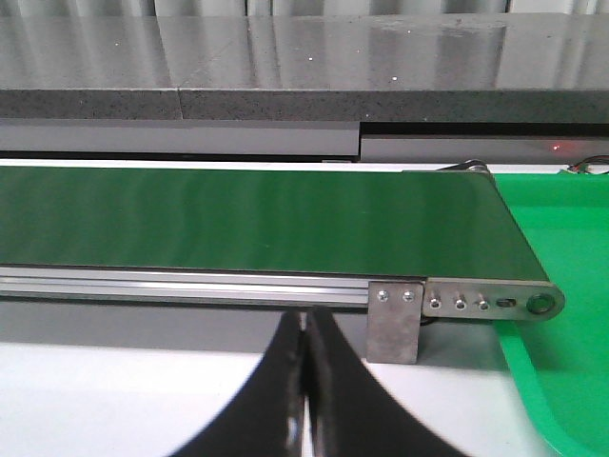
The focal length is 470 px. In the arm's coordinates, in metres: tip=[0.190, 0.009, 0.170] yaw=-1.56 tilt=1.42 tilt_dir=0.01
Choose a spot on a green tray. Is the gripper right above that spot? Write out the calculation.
Green tray: at (557, 357)
Spot straight below the gripper: below the image
Error right in the image ≈ 0.168 m
Error up in the image ≈ 0.146 m
Image right, in the arm's axes = (cos(yaw), sin(yaw)) = (cos(-1.56), sin(-1.56)) = (0.011, -1.000)
Image up, in the arm's axes = (-sin(yaw), cos(yaw)) = (1.000, 0.011)
Move = error right × image right + error up × image up = 0.168 × (0.011, -1.000) + 0.146 × (1.000, 0.011) = (0.148, -0.166) m
New position = tip + move = (0.190, 0.009) + (0.148, -0.166) = (0.338, -0.157) m
Distance to move = √(0.148² + (-0.166)²) = 0.222 m
Lined up (within 0.02 m)? 0.222 ≥ 0.02, so no
